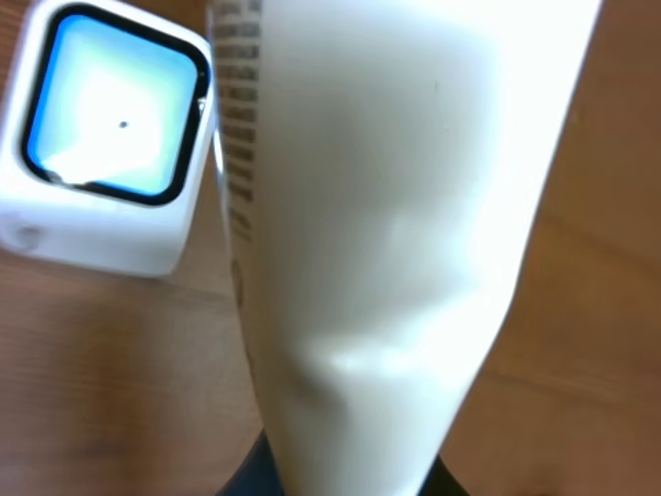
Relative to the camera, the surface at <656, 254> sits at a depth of 51 cm.
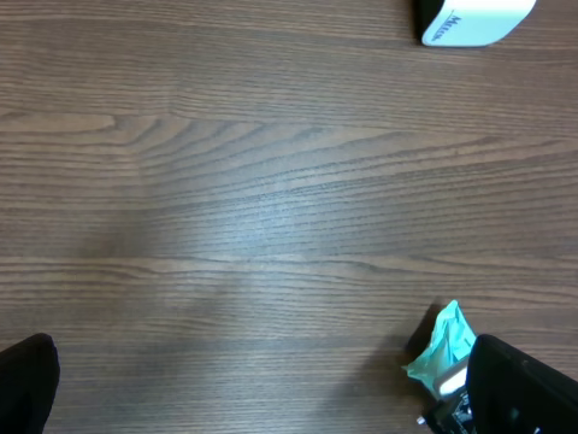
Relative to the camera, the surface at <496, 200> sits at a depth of 40 cm.
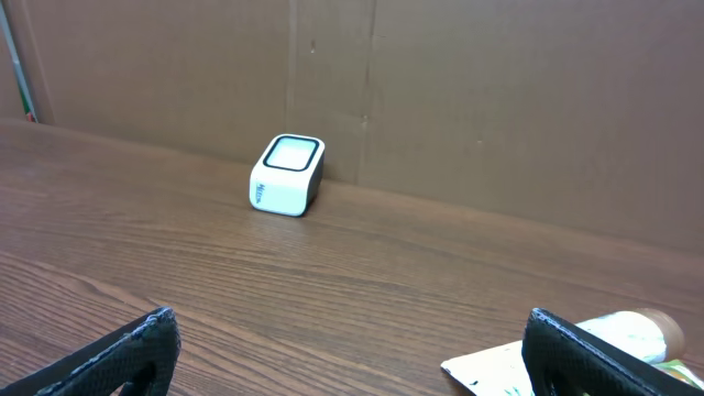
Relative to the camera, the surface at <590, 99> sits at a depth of 50 cm.
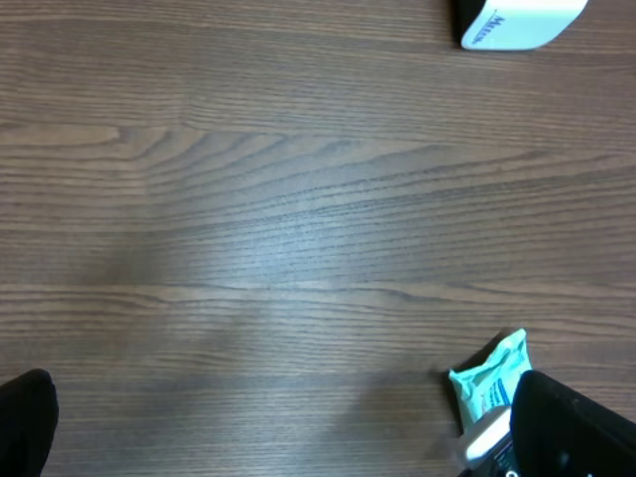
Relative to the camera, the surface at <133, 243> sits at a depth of 32 cm.
